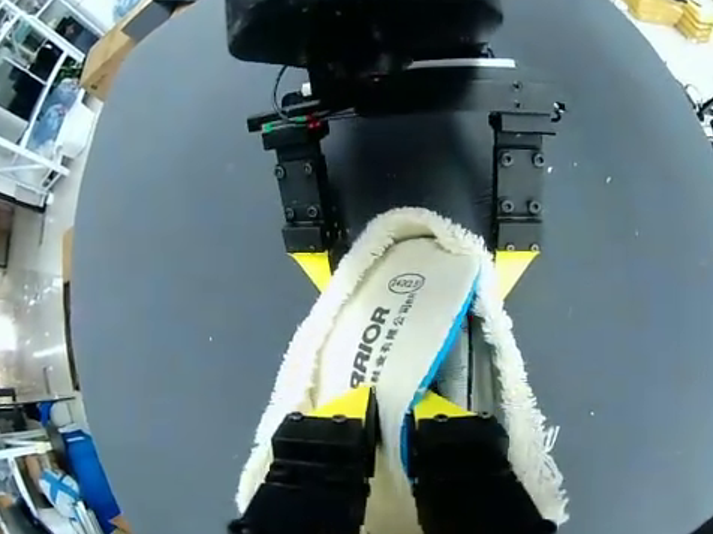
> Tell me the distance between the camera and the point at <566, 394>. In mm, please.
140 millimetres
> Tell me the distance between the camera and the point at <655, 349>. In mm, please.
126 millimetres
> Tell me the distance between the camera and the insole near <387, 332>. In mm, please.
110 millimetres
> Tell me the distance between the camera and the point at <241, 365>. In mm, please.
192 millimetres
